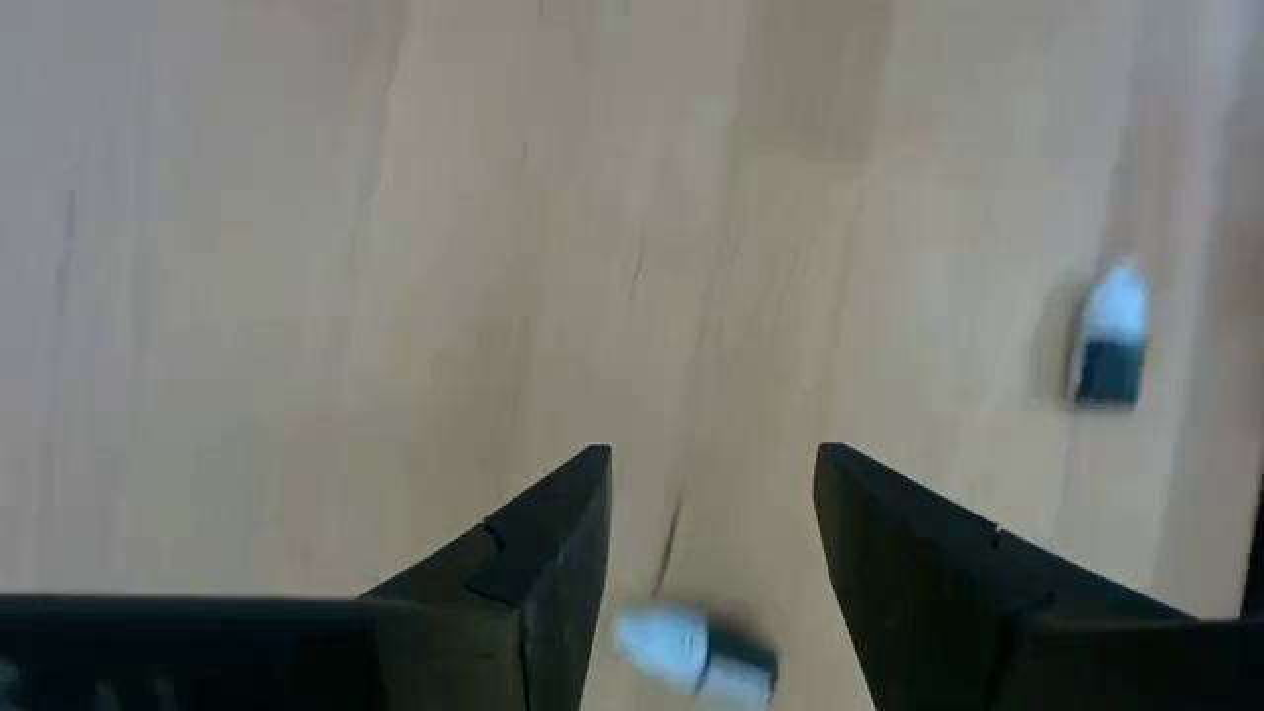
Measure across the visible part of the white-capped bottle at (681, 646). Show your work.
Real span ≈ 4.6 cm
Edges: (617, 624), (777, 680)
Span in pixels = sqrt((777 - 617)^2 + (680 - 624)^2) = 170 px
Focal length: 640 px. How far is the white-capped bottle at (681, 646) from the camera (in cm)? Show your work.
Depth = focal length * real span / span in pixels = 640 * 4.6 / 170 = 17.3 cm
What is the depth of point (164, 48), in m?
0.154
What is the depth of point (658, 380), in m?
0.183
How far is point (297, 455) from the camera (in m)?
0.159
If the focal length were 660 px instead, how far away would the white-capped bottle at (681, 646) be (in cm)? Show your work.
Depth = focal length * real span / span in pixels = 660 * 4.6 / 170 = 17.9 cm
